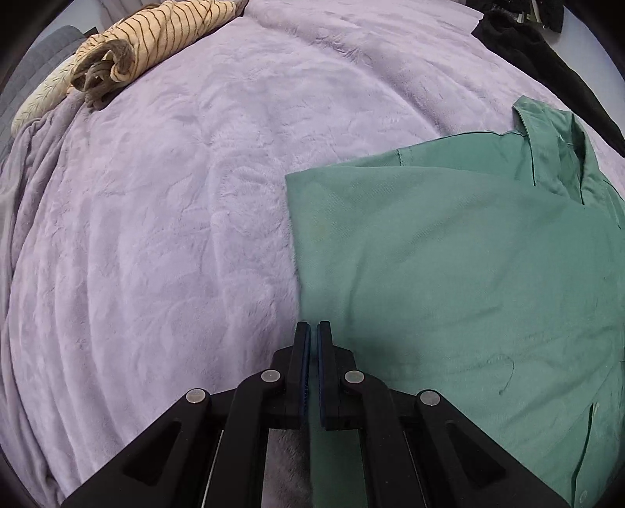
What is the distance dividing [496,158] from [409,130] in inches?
2.77

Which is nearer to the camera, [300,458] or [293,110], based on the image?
[300,458]

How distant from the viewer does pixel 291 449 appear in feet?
0.33

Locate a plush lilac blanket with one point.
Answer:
(164, 219)

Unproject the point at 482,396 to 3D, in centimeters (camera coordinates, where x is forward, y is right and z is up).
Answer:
(10.3, 9.9, -7.6)

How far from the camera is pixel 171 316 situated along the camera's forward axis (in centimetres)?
11.7

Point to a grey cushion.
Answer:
(35, 67)

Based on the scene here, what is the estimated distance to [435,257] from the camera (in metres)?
0.12

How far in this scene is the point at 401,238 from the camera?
4.82 inches

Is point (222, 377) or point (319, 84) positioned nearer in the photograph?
point (222, 377)

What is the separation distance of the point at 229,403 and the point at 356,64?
27.6 cm

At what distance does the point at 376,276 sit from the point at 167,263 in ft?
0.40

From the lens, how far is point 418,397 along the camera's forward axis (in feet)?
0.22

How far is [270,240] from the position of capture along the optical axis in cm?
12.5

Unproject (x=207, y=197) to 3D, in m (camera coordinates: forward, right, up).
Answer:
(0.139, -0.069, 0.044)

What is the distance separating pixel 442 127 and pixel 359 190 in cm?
9.7

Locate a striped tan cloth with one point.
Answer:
(156,39)

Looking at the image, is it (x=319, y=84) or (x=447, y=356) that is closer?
(x=447, y=356)

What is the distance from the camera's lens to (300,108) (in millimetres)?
155

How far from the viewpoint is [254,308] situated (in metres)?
0.12
